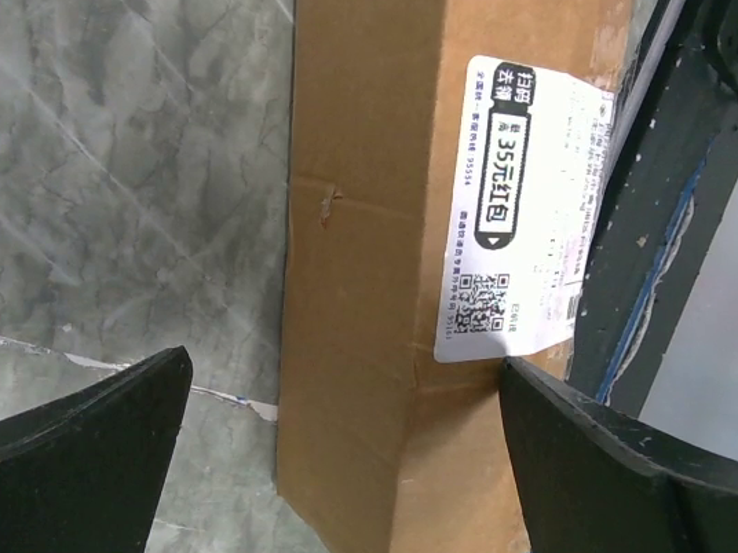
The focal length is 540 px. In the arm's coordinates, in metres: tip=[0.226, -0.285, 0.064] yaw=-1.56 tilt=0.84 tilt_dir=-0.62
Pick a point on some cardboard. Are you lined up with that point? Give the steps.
Cardboard: at (394, 457)
Spot straight below the gripper: (263, 320)
Offset right in the picture ~ 0.008 m
Offset up in the picture ~ -0.023 m
Picture right, in the arm's axes = (cos(yaw), sin(yaw)) = (cos(-1.56), sin(-1.56)) = (0.011, -1.000)
Picture up, in the arm's axes = (-sin(yaw), cos(yaw)) = (1.000, 0.011)
Move = offset right * picture right + offset up * picture up = 0.008 * (0.011, -1.000) + (-0.023) * (1.000, 0.011) = (-0.023, -0.008) m
Goal = tip + move = (0.226, -0.285) + (-0.023, -0.008) = (0.203, -0.293) m
Distance to move = sqrt((-0.023)**2 + (-0.008)**2) = 0.024 m
Lined up (within 0.02 m)? 0.024 >= 0.02, so no
